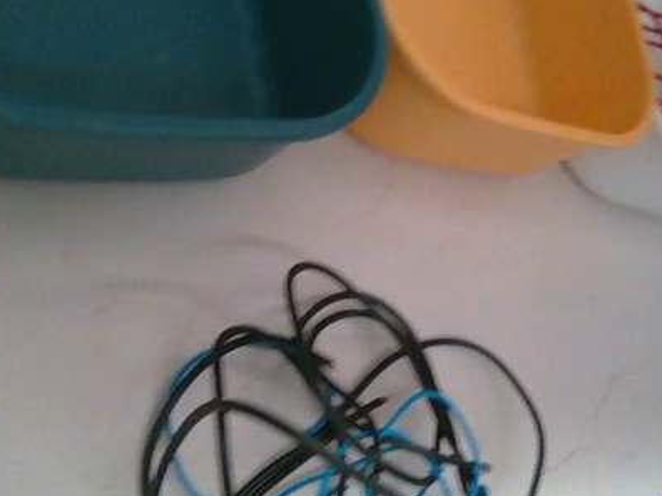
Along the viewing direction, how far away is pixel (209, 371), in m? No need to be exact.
About 0.23m.

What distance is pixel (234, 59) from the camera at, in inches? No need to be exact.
About 11in.

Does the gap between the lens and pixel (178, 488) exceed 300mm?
No.

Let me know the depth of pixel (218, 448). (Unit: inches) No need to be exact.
About 9in.

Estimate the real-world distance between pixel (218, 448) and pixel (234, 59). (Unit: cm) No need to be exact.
About 15cm.

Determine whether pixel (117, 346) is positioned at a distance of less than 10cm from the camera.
No.

